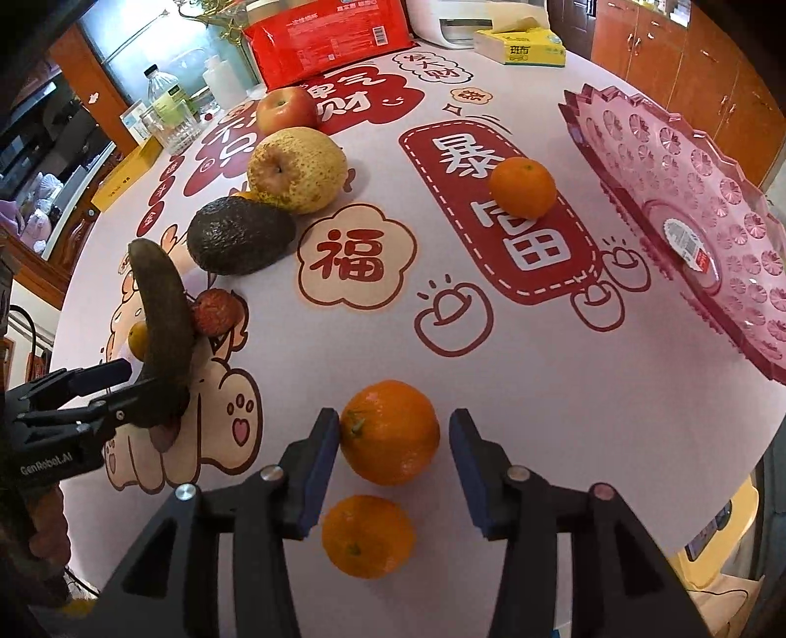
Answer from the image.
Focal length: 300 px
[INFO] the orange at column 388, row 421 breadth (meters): 0.037
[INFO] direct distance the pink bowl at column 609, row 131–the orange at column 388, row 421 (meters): 0.274
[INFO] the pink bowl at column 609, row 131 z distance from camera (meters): 0.154
